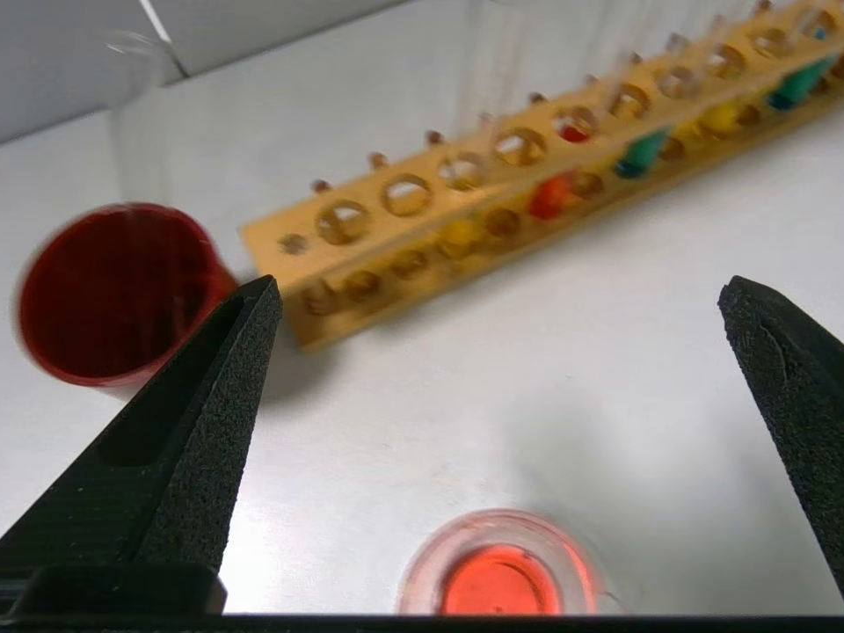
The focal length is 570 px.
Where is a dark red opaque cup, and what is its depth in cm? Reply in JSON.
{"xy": [118, 294], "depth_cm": 27.5}
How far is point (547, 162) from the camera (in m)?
0.257
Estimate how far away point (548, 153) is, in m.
0.259
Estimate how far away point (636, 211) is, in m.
0.349
